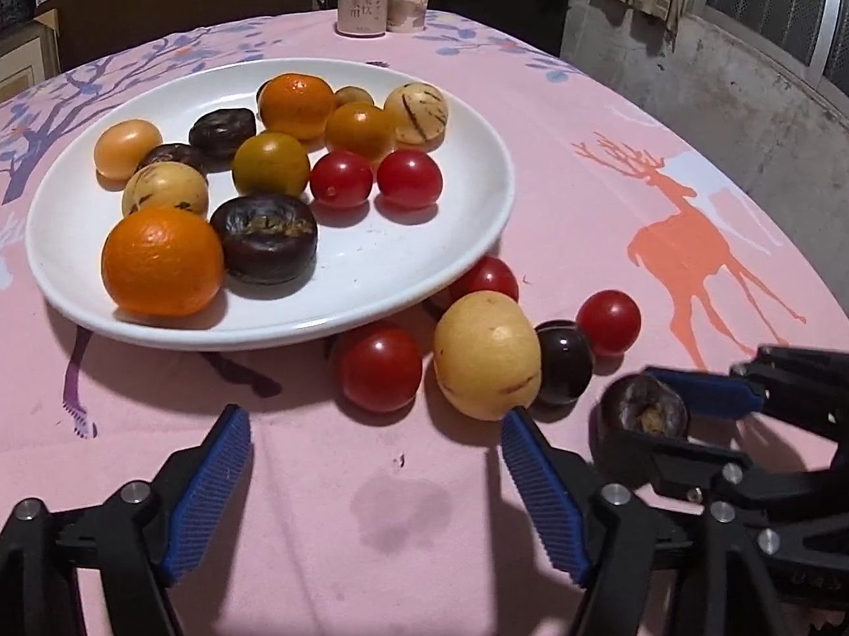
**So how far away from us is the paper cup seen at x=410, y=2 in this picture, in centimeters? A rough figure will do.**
43 cm

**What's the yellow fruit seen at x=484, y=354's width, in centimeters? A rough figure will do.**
3 cm

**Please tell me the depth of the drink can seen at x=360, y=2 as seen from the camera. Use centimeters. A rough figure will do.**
40 cm

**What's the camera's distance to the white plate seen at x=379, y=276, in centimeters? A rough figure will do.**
17 cm

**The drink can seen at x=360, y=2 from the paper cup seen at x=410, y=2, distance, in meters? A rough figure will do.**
0.08 m

